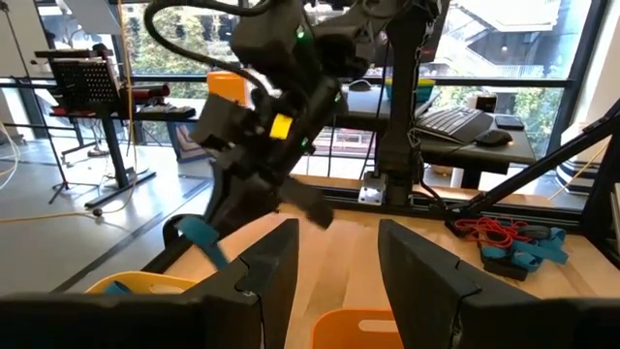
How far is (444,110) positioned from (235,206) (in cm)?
111.9

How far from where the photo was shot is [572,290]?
454 millimetres

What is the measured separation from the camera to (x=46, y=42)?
280.9 cm

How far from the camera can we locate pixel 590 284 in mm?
467

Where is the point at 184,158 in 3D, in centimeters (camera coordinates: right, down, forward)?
(-142.8, -21.4, 348.3)

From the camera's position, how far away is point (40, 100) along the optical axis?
3.39 meters

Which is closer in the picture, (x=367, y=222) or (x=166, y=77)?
(x=367, y=222)

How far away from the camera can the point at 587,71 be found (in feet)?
9.24

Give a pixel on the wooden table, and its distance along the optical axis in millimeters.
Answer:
(339, 253), 541 millimeters

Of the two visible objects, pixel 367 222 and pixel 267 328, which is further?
pixel 367 222

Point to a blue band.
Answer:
[205,237]

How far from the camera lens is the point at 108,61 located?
1980 millimetres

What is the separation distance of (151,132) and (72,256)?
201.9 cm

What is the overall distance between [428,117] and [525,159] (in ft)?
1.17

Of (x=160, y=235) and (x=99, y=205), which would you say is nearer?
(x=160, y=235)

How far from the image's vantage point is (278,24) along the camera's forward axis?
25.2 centimetres

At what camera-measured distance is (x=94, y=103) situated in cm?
210.9

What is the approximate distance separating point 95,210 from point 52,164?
1.60 meters

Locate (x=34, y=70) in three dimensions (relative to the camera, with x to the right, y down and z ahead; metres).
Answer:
(-2.594, -1.001, 2.894)
